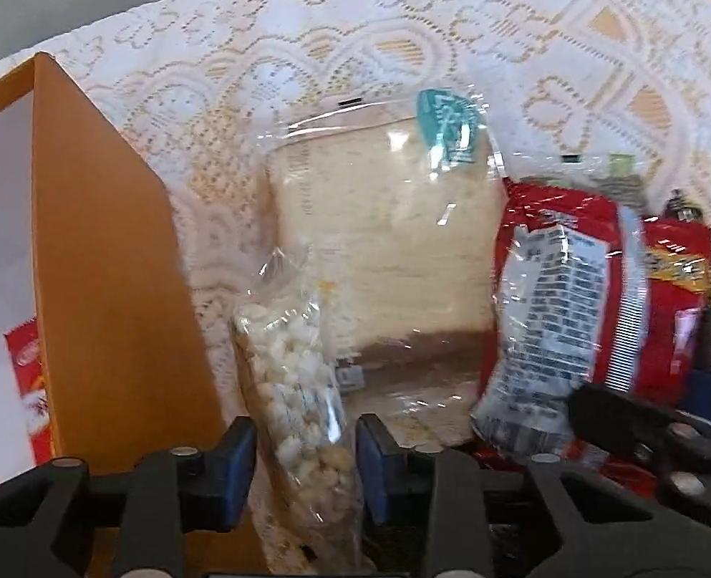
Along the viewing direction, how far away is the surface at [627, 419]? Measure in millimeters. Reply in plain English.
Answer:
The surface at [627, 419] appears at a camera distance of 134 mm.
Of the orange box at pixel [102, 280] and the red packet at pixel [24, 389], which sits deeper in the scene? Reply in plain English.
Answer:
Of the two, the orange box at pixel [102, 280] and the red packet at pixel [24, 389], the farther is the red packet.
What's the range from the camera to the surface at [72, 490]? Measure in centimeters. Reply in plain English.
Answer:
The estimated depth of the surface at [72, 490] from the camera is 7.8 cm.
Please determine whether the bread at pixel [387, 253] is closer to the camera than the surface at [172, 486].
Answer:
no
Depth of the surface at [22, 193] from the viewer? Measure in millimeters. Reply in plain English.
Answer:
Relative to the camera, the surface at [22, 193] sits at a depth of 243 mm.
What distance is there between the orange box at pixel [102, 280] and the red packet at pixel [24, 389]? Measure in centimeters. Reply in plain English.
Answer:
A string stretched from the orange box at pixel [102, 280] to the red packet at pixel [24, 389] would measure 13.3 cm.
